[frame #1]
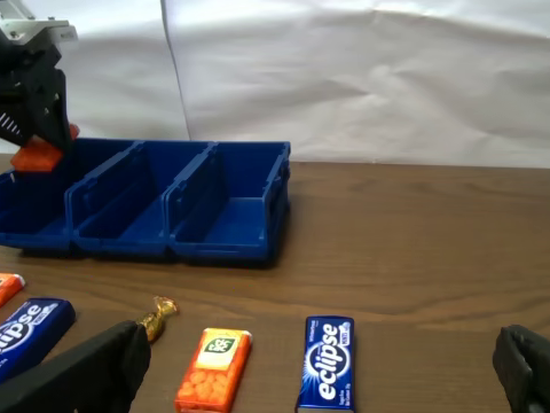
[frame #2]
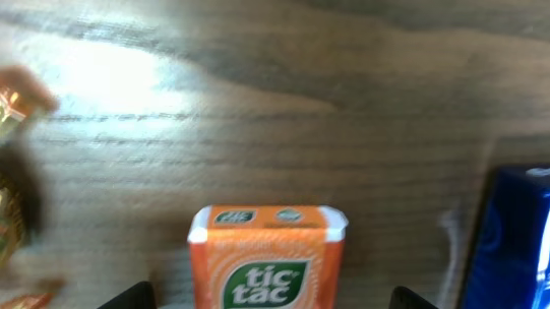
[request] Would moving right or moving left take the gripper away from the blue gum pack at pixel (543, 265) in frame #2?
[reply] left
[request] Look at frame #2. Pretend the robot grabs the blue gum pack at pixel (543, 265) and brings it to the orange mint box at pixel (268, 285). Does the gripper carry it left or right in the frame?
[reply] left
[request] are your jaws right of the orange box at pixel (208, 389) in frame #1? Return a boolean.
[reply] true
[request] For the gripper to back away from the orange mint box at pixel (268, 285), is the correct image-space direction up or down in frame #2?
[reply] down
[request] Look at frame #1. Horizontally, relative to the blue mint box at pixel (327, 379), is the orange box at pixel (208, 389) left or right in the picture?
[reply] left
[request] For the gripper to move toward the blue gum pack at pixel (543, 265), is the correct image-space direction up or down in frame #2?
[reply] up
